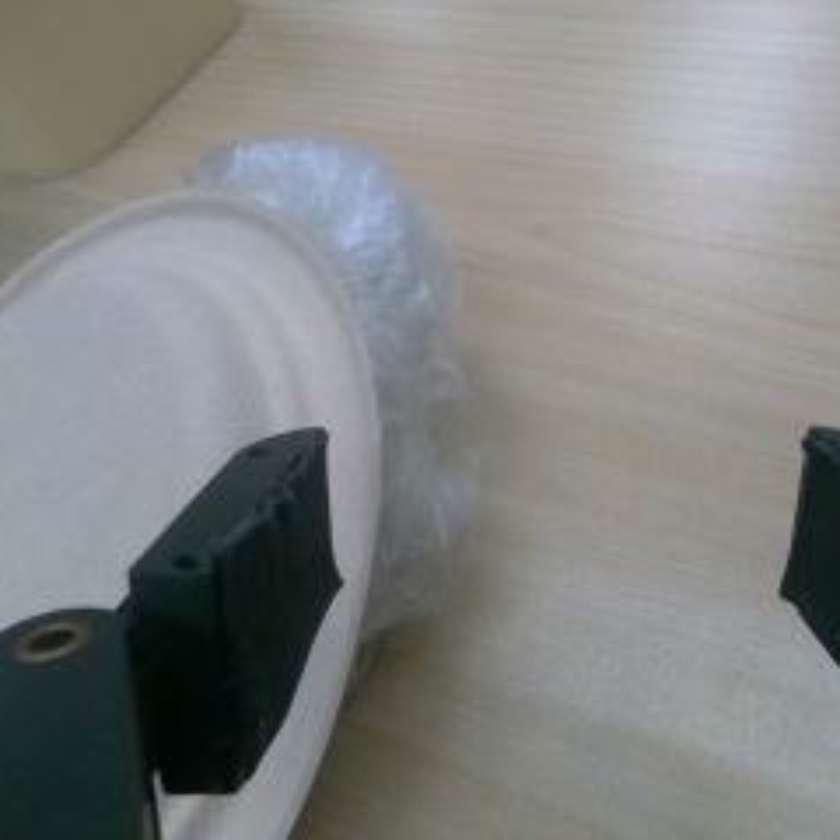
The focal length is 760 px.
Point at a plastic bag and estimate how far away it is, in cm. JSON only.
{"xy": [327, 183], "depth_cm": 17.2}
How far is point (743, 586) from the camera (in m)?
0.171
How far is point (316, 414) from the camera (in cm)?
13.4
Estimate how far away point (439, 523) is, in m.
0.160
